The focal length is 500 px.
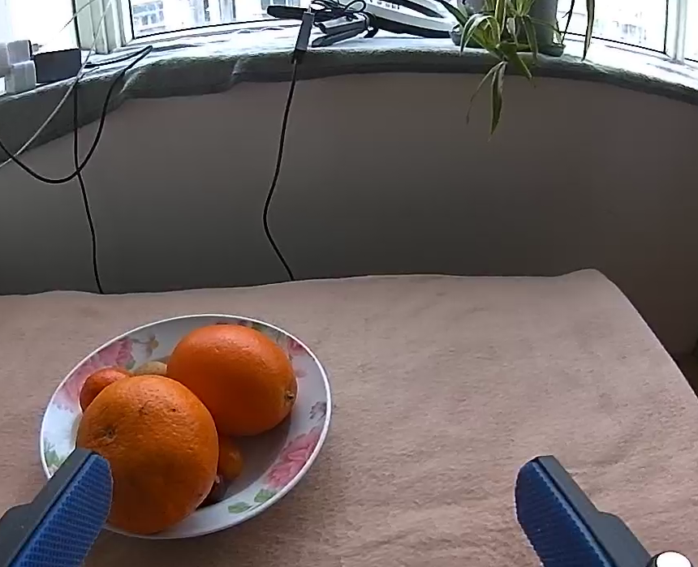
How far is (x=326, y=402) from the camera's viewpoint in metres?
0.273

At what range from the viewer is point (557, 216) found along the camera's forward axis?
0.580 m

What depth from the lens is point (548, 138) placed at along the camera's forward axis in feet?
1.742

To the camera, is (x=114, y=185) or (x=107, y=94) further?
(x=114, y=185)

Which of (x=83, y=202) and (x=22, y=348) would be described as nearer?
(x=22, y=348)

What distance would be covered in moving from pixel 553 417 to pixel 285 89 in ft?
1.312

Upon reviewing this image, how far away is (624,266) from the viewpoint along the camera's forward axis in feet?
2.051

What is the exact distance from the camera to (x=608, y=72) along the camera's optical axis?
489 millimetres

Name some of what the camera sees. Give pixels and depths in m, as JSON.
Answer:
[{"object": "peach blanket", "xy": [468, 388], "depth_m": 0.326}]

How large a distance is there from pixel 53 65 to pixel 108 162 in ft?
0.569

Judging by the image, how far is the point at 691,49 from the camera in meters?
1.166

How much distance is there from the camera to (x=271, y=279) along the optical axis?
23.23 inches

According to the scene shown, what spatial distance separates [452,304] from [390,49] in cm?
27.7

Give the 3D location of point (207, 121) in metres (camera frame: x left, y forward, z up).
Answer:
(0.148, 0.498, 0.175)

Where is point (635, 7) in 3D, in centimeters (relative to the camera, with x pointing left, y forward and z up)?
(-87.6, 115.9, 84.2)

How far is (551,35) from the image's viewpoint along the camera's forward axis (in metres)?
0.494

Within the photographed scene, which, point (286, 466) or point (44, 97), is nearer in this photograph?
point (286, 466)

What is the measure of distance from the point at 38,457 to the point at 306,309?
23.7cm
